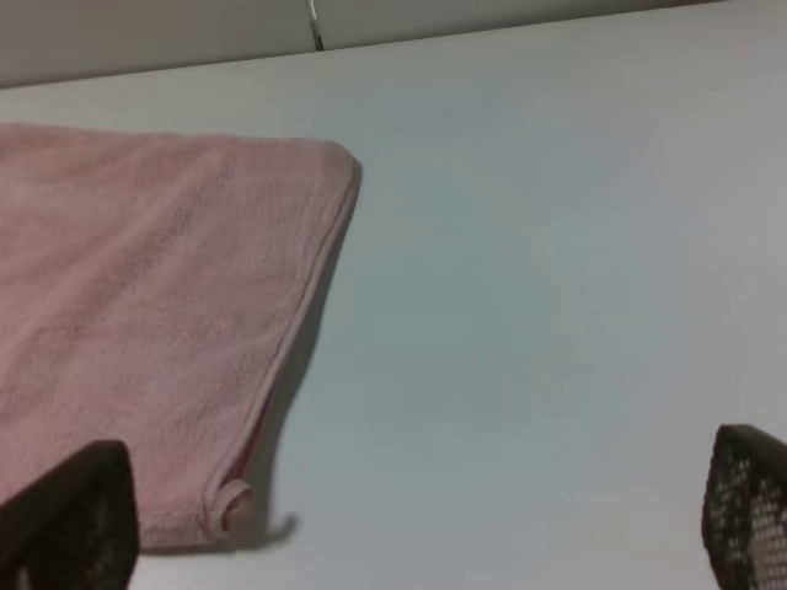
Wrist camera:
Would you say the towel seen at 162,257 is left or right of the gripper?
Left.
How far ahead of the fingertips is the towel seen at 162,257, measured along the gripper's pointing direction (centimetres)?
35.5 centimetres.
